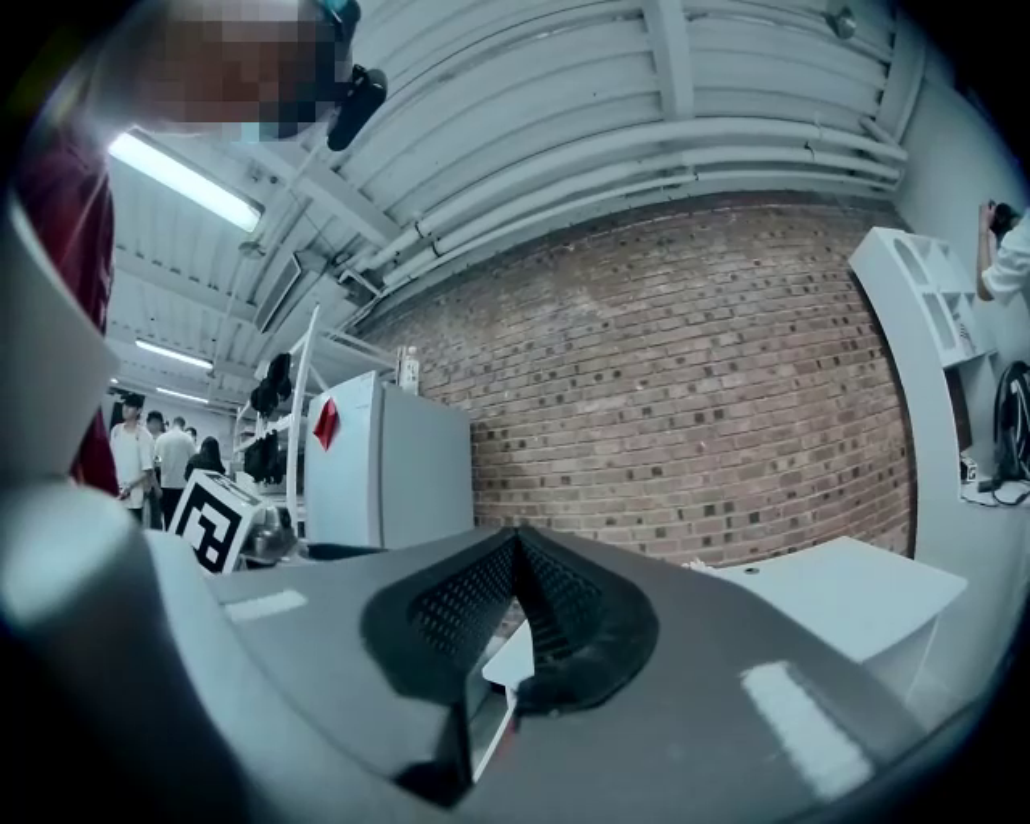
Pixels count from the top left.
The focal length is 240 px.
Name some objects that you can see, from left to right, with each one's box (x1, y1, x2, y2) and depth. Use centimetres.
white metal rack: [233, 306, 410, 525]; 120.1 cm
white refrigerator: [304, 372, 473, 549]; 68.8 cm
red cloth: [314, 398, 340, 451]; 70.2 cm

